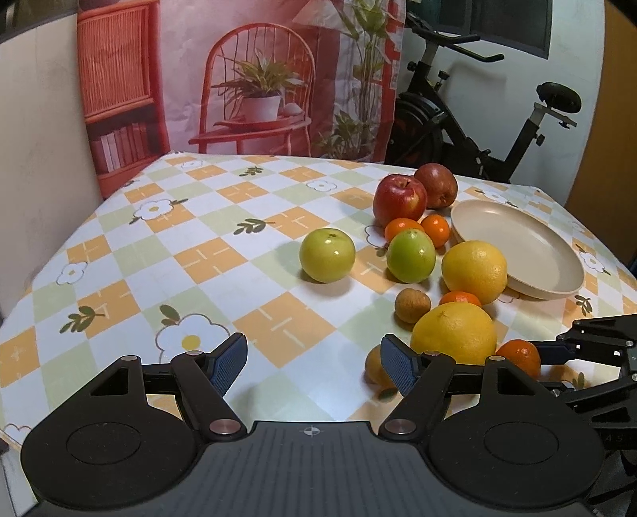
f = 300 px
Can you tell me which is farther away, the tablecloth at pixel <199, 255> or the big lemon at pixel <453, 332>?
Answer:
the tablecloth
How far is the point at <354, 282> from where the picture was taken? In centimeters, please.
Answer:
26.1cm
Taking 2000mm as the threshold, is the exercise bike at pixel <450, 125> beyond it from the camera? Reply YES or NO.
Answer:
NO
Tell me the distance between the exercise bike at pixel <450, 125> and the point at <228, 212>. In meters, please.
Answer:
1.230m
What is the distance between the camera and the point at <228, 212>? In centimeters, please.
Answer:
34.6cm
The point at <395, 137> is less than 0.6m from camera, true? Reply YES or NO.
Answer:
NO
